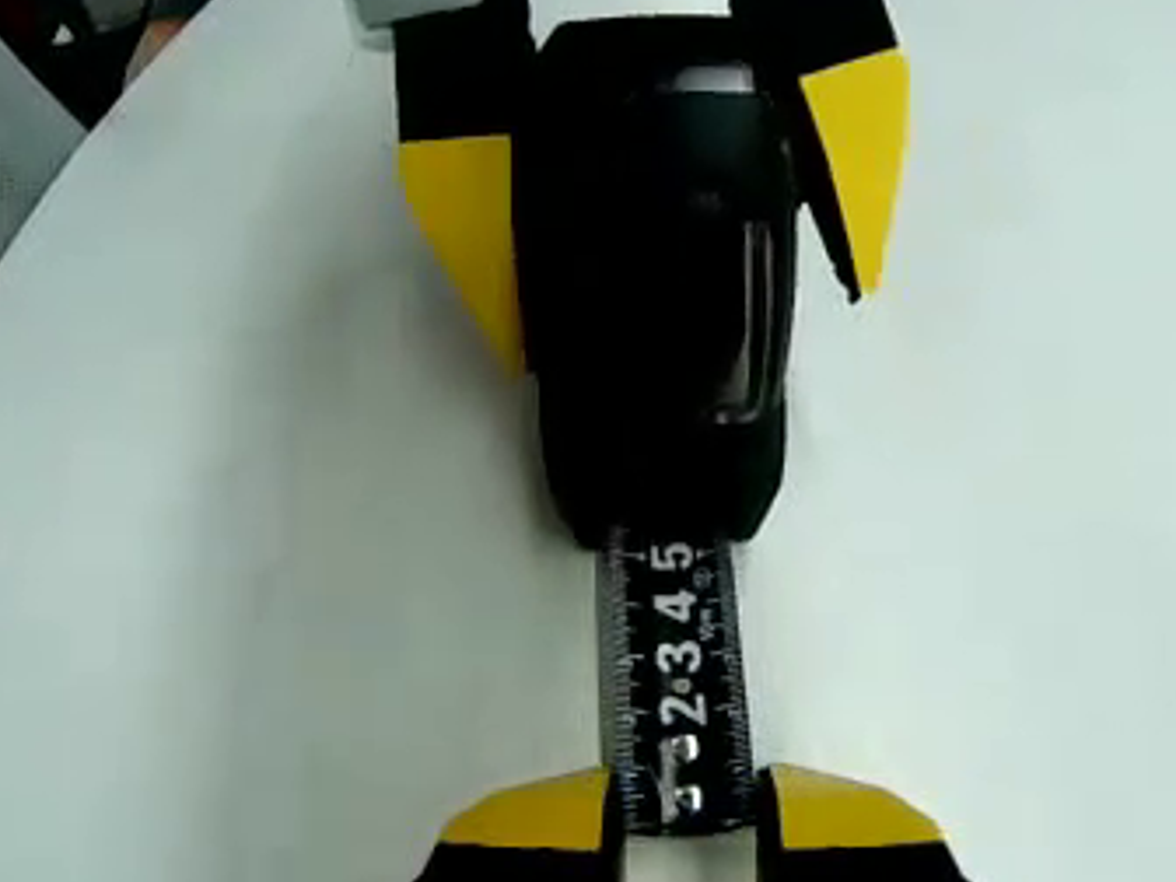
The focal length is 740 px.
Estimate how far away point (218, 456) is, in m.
0.162
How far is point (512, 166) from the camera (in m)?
0.118
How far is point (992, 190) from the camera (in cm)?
23.0
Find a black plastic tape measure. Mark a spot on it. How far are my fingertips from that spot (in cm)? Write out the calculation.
Where the fingertips would meet: pixel (723, 760), depth ≈ 12.5 cm
Black plastic tape measure: pixel (673, 680), depth ≈ 12.3 cm
Forward = object depth − fingertip depth = 12.3 − 12.5 = -0.2 cm
Right of the fingertips ≈ -0.9 cm
Down from the fingertips ≈ -1.7 cm
Straight-line distance = √(forward² + right² + down²) = √((-0.2)² + (-0.9)² + (-1.7)²) = 1.9 cm
